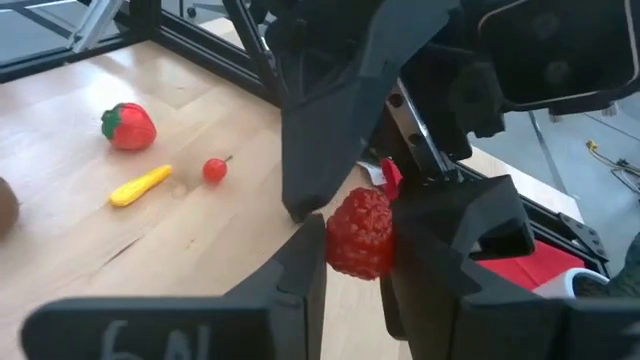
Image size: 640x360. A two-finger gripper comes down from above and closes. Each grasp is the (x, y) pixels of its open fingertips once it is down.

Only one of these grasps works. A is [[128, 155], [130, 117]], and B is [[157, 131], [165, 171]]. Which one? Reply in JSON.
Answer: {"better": "A", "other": "finger_hits_object"}

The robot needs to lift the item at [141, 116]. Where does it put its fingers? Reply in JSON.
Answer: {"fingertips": [[89, 145], [166, 127]]}

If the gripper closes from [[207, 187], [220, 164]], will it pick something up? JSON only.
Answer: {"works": true}

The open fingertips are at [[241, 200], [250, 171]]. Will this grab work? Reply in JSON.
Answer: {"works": false, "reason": "misses"}

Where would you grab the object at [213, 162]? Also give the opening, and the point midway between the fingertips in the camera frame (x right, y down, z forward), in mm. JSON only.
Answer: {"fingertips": [[183, 163], [244, 187]], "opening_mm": 67, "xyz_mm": [-109, -1, 336]}

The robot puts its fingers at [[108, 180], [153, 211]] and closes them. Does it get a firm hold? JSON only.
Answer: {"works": true}

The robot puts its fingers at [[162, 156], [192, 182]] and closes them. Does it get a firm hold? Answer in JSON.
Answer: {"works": false, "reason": "slips"}

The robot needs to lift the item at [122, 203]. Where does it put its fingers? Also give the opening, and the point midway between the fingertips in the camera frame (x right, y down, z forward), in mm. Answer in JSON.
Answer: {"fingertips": [[129, 176], [158, 197]], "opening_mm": 36, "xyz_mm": [-164, 10, 302]}

